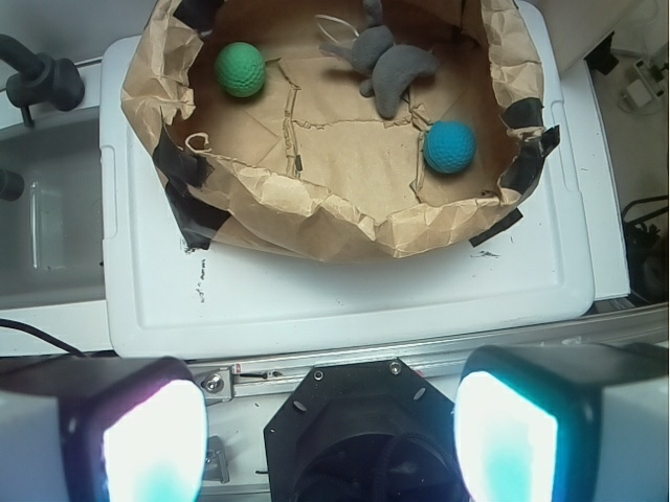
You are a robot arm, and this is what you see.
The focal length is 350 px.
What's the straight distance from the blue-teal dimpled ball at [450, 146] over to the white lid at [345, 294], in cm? 14.1 cm
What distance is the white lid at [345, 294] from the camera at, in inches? 11.2 in
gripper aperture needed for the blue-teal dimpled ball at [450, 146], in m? 0.040 m
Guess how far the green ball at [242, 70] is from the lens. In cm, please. 26.3 cm
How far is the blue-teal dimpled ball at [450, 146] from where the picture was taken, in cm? 26.2 cm
